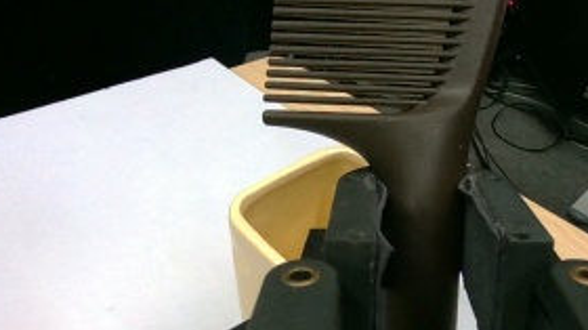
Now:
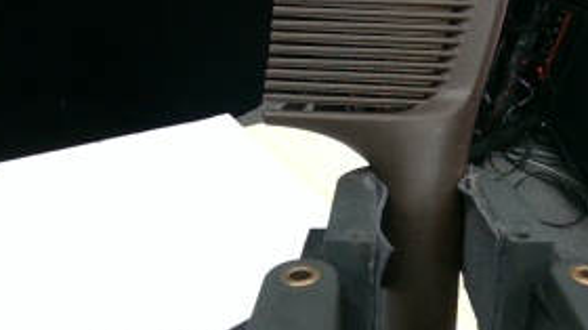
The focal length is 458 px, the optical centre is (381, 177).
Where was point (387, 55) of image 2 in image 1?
moved
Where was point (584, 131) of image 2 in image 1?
[556, 58]
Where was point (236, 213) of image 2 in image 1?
[230, 132]
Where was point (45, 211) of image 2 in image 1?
[77, 142]
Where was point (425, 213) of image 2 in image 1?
moved
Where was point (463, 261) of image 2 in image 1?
on the gripper
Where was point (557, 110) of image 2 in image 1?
[530, 41]
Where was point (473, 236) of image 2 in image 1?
on the gripper
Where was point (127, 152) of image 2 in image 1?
[132, 95]
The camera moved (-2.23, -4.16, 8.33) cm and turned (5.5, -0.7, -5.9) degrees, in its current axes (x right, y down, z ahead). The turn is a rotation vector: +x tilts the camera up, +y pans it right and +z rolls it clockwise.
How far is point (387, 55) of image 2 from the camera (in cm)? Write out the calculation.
In image 1: it moved, so can't triangulate
Estimated depth ≈ 9.2 cm
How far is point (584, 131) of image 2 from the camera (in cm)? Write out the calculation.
In image 1: (556, 58)
Lens distortion: small
With the camera's turn undone = (556, 58) rotated by (-5.5, 0.7, 5.9) degrees = (568, 122)
Shift in x = 568 - 584 = -16 px
Pixels from centre = 568 - 381 = 187 px
Depth = (focal length * move right - pixels from centre * move ahead) / shift = (458 * (-2.23) - 187 * 8.33) / (-16) = (-1021.34 - 1557.71) / (-16) = -2579.05 / (-16) = 161.2 cm
